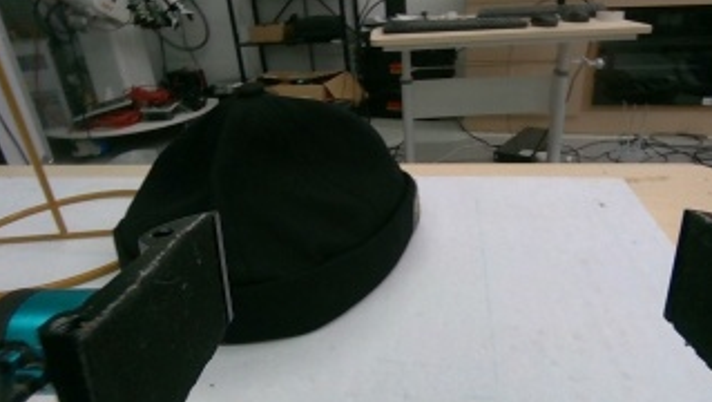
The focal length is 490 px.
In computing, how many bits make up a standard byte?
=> A standard byte is made up of eight bits.
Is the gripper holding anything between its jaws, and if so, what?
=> The jaws are open wide and don't appear to be gripping anything.
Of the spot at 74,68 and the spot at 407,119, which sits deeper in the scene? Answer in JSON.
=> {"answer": "spot at 74,68"}
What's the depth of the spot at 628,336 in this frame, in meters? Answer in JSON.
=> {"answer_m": 0.23}
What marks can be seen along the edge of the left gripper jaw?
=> Pale scuffs and worn patches
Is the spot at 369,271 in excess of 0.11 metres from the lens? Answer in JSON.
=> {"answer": true}
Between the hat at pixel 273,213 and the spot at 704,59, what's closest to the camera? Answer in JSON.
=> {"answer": "hat at pixel 273,213"}
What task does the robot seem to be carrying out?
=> Probably picking up a hat
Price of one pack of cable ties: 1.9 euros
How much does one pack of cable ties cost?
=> One pack of cable ties costs 1.9 euros.
